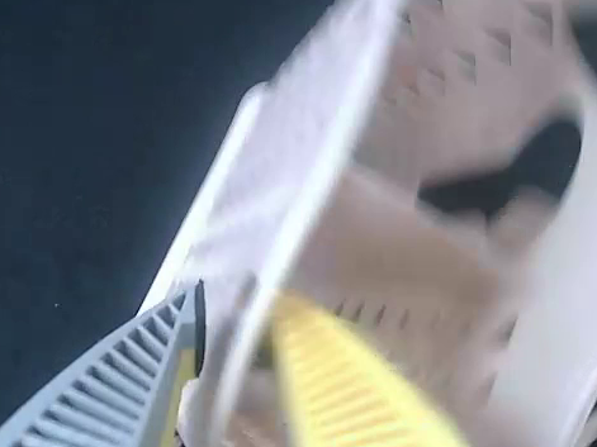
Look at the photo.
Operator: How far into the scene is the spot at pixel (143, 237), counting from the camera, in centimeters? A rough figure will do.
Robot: Roughly 30 centimeters
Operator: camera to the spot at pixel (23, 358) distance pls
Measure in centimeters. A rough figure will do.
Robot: Roughly 29 centimeters
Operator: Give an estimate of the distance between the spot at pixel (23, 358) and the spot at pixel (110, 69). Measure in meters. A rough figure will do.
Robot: Roughly 0.17 meters
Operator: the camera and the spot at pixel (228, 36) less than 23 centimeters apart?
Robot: No
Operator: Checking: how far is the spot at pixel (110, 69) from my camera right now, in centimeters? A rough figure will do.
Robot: Roughly 34 centimeters
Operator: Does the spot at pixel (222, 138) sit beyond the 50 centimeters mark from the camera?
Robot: No
